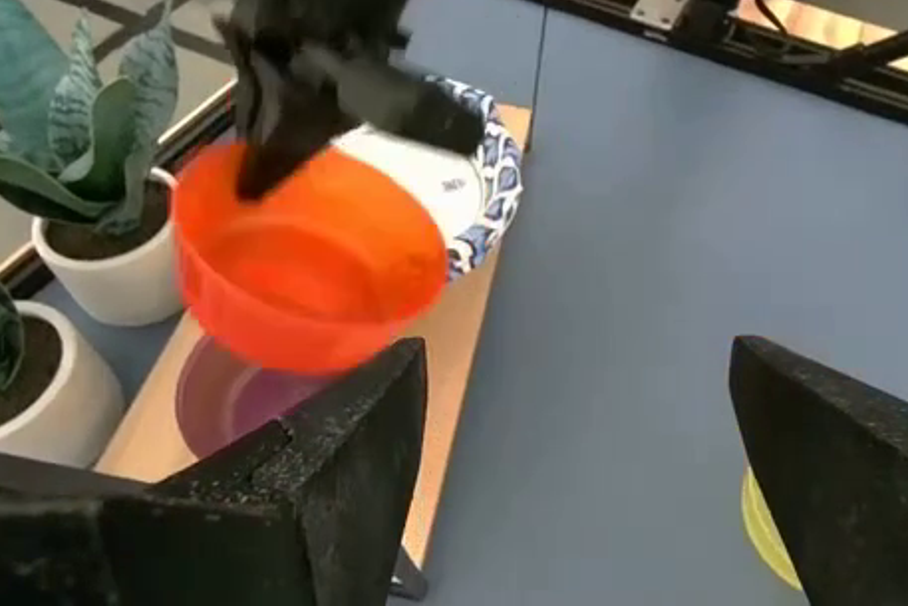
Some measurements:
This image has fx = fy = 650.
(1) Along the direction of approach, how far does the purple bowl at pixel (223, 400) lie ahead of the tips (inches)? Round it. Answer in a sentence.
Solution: The approach-axis offset between the TCP and the purple bowl at pixel (223, 400) is 9 in.
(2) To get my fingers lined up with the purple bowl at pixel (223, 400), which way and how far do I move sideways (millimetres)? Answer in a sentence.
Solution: The off-center distance of the purple bowl at pixel (223, 400) from the gripper centerline is 184 mm to the left.
